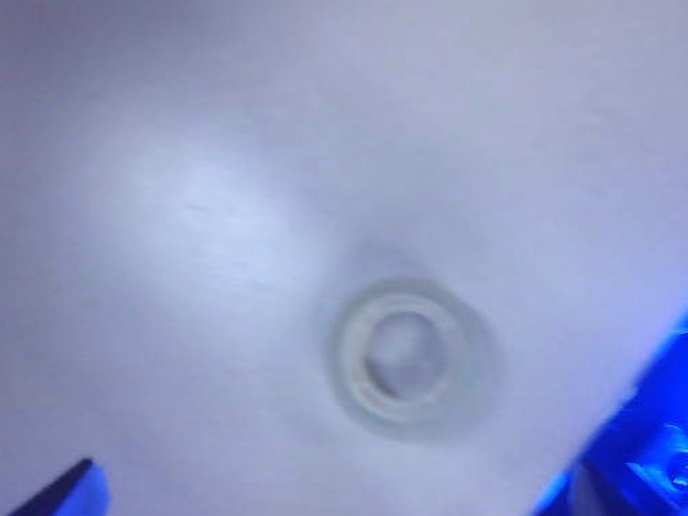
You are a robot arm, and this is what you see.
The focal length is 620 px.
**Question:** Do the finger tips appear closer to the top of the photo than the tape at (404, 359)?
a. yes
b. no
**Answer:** b. no

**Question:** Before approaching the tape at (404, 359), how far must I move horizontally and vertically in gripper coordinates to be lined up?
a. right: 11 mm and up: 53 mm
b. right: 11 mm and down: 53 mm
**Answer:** b. right: 11 mm and down: 53 mm

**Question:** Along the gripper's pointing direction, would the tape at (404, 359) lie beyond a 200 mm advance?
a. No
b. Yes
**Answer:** a. No

